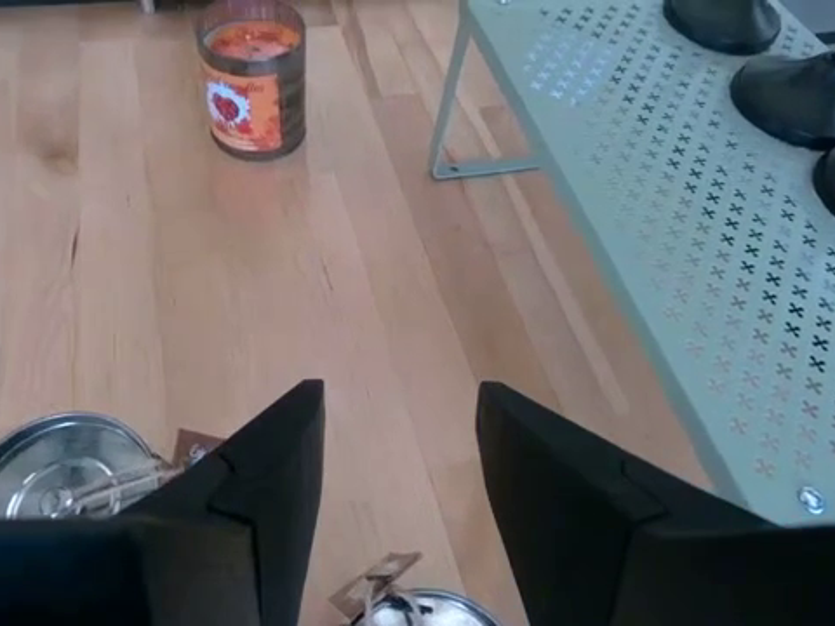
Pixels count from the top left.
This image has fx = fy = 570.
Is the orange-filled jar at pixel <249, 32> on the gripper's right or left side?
Left

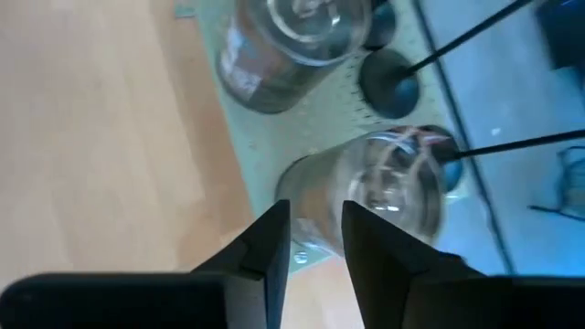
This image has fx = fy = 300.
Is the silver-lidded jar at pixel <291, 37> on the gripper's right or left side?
Left

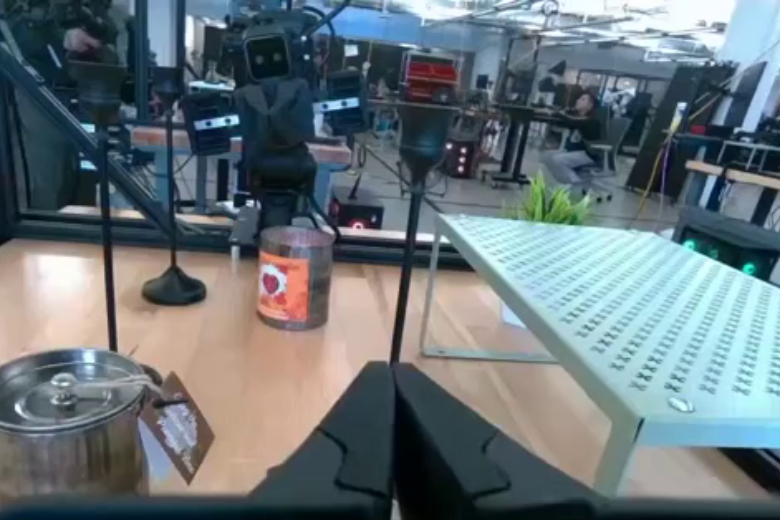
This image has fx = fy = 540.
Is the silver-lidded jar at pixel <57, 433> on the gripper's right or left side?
Left

